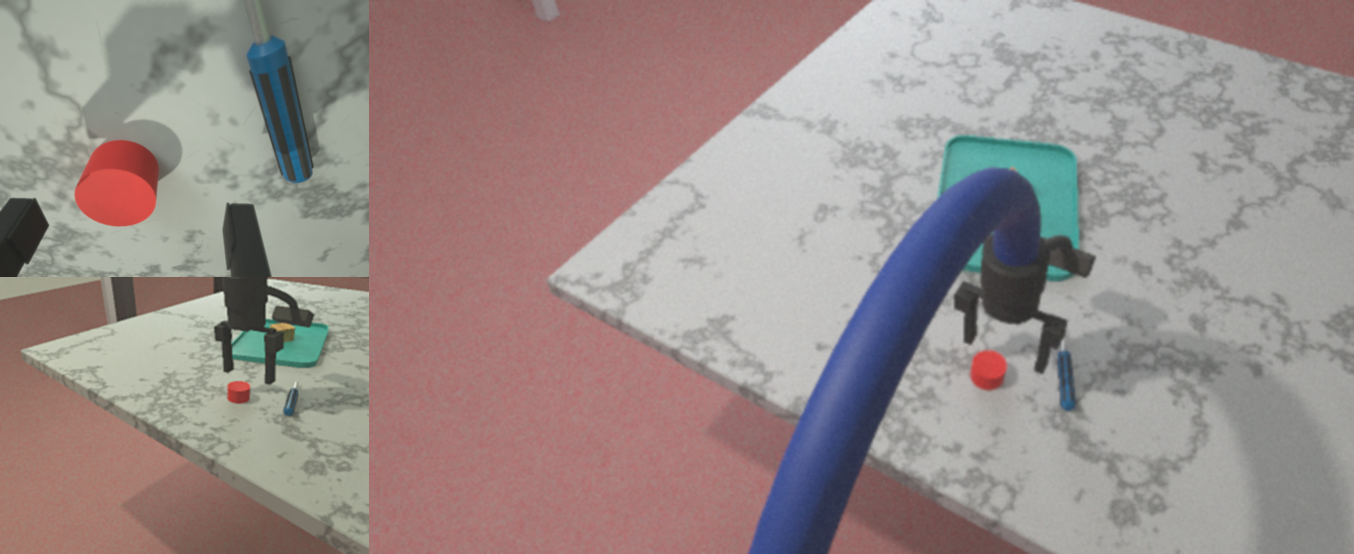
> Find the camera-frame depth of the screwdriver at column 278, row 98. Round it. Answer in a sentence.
The estimated depth of the screwdriver at column 278, row 98 from the camera is 4 in.
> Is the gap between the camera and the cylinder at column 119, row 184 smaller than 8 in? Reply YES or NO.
YES.
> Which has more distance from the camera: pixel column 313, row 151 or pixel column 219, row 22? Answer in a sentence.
Seen from the camera, of pixel column 219, row 22 and pixel column 313, row 151 the further one is pixel column 313, row 151.
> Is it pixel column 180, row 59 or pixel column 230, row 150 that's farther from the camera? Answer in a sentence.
Between pixel column 180, row 59 and pixel column 230, row 150, the one lying at greater depth is pixel column 230, row 150.
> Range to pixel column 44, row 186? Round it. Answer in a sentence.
From where the picture was taken, pixel column 44, row 186 is about 6 in away.
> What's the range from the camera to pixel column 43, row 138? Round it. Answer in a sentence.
The depth of pixel column 43, row 138 is 5 in.
